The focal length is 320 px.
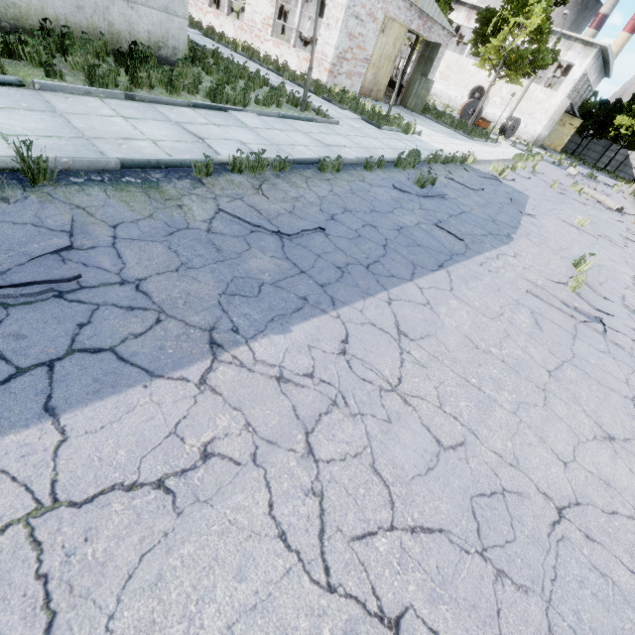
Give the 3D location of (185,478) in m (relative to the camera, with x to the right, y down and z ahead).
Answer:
(-0.85, 1.03, 2.03)

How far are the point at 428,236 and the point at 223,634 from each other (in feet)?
20.9

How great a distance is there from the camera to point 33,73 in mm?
6152

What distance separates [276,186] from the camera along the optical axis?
587 centimetres

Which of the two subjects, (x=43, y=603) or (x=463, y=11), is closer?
(x=43, y=603)

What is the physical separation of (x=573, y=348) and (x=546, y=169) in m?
26.3

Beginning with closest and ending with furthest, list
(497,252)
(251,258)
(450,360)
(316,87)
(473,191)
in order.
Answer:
(450,360) < (251,258) < (497,252) < (473,191) < (316,87)

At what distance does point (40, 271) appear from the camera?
110 inches

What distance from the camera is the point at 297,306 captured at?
3590mm

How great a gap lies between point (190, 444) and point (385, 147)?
12111mm

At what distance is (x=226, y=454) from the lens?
7.25 ft

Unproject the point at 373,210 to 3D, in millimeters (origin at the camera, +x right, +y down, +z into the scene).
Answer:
(1147, -2182, 6496)

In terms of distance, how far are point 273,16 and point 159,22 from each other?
12872mm

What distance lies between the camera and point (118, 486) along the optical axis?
1.89 meters

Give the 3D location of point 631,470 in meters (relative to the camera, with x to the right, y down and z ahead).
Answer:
(3.30, 1.61, 3.34)

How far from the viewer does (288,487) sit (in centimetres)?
218

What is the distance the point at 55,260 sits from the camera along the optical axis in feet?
9.79

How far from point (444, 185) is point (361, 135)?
383 centimetres

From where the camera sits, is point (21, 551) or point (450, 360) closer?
point (21, 551)

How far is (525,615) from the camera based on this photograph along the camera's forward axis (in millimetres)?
2062

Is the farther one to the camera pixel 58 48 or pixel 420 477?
pixel 58 48

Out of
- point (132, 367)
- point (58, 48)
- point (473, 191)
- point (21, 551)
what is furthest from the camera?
point (473, 191)

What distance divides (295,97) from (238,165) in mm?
7753
